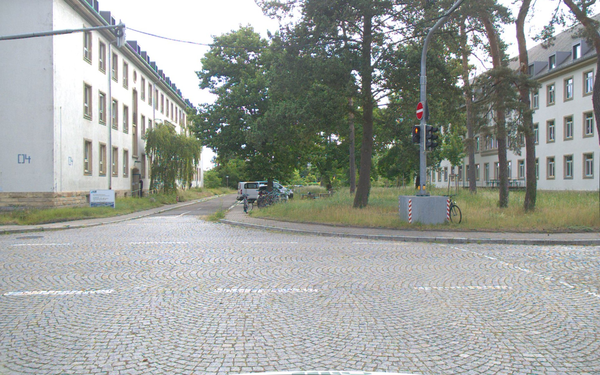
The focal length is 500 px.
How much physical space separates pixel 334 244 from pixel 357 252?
70.9 inches

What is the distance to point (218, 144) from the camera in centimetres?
3582

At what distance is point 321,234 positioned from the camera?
662 inches

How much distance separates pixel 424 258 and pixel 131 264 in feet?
19.4

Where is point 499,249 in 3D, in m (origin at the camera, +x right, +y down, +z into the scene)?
(4.72, 1.51, 12.27)

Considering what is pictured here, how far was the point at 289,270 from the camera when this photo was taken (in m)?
9.17

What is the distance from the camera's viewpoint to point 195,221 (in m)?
22.3

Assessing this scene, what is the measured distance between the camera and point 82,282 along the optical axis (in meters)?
7.93

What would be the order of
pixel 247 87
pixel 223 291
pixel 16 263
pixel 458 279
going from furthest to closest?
pixel 247 87
pixel 16 263
pixel 458 279
pixel 223 291

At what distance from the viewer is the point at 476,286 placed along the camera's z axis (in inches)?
304

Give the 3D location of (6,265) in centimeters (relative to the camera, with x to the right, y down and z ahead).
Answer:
(-569, 148, 964)

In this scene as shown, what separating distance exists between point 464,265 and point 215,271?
185 inches

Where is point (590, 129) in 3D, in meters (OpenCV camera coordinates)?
(25.31, -4.65, 44.69)

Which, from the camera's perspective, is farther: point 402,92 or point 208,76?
point 208,76

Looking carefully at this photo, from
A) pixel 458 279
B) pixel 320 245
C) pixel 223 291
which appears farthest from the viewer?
pixel 320 245

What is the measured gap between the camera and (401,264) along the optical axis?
9.69m

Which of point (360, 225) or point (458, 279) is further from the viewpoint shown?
point (360, 225)

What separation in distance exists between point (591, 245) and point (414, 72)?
9406 mm

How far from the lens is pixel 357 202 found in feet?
83.8

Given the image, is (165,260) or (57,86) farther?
(57,86)

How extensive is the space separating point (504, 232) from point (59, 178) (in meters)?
23.5

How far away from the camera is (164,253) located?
36.8 feet

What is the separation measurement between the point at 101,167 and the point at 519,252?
3034 cm
